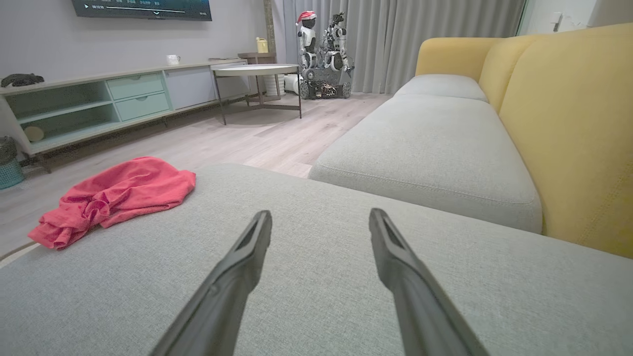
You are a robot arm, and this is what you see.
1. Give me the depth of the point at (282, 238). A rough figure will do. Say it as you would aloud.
thirty-four centimetres
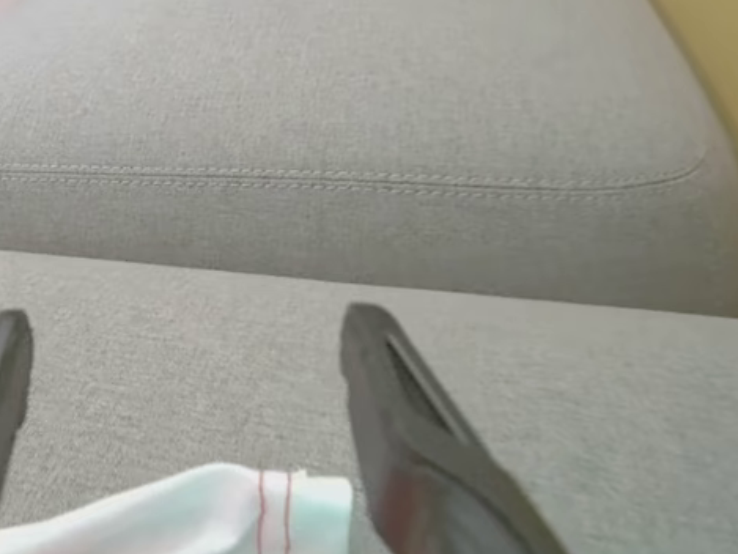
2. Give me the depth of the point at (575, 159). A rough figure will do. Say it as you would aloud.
forty-four centimetres
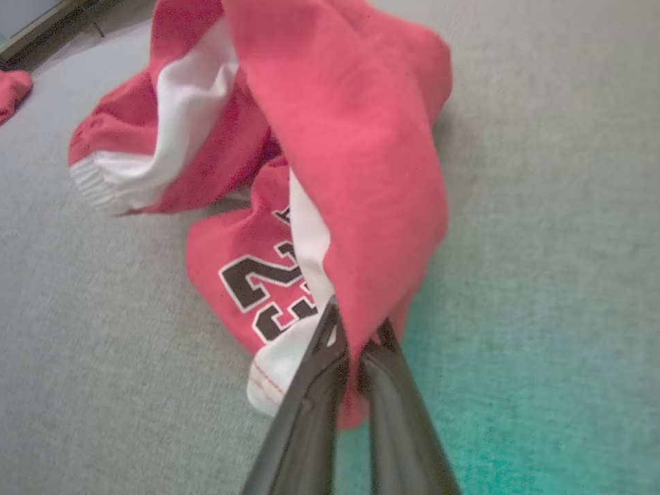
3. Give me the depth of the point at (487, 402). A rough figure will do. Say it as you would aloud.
ten centimetres
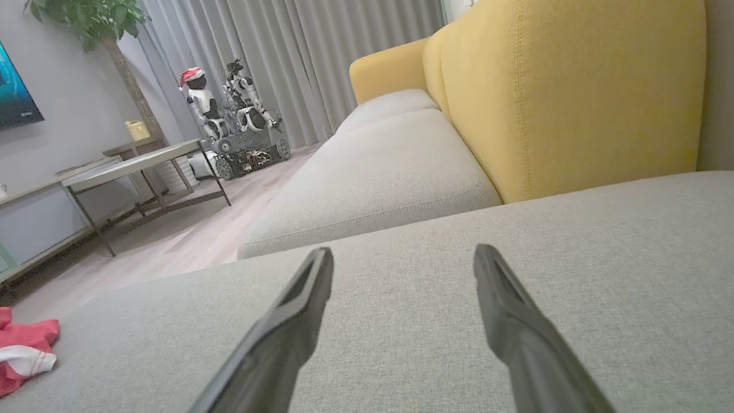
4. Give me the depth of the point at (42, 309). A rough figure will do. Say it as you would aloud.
one hundred seventy-three centimetres
